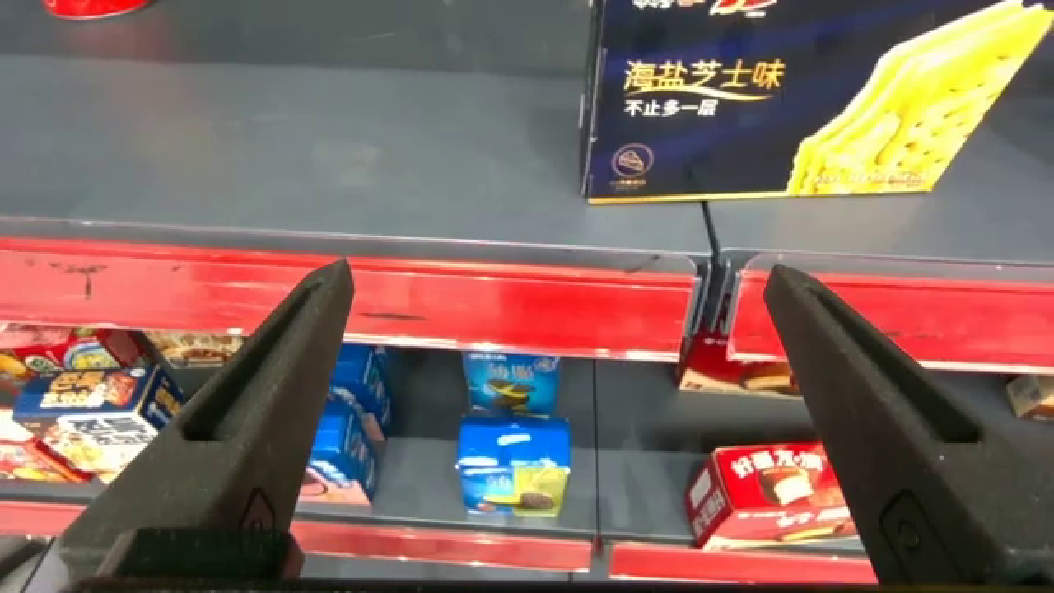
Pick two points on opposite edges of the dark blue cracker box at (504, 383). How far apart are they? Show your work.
True size ≈ 9.2 cm
Endpoints: (468, 381), (557, 387)
Size in pixels = √((557 - 468)² + (387 - 381)²) = 89 px
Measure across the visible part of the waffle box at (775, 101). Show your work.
True size ≈ 16.3 cm
Endpoints: (583, 101), (993, 101)
Size in pixels = 993 - 583 = 410 px
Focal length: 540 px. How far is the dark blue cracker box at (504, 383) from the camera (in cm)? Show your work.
Depth = focal length × true size / size in pixels = 540 × 9.2 / 89 = 55.8 cm
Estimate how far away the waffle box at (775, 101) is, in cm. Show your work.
Depth = focal length × true size / size in pixels = 540 × 16.3 / 410 = 21.5 cm
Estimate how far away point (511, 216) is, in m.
0.238
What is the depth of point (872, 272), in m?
0.224
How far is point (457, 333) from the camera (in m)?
0.237
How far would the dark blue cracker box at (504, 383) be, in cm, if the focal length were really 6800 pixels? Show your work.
Depth = focal length × true size / size in pixels = 6800 × 9.2 / 89 = 702.9 cm
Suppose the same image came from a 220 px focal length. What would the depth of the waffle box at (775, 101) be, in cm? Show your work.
Depth = focal length × true size / size in pixels = 220 × 16.3 / 410 = 8.7 cm
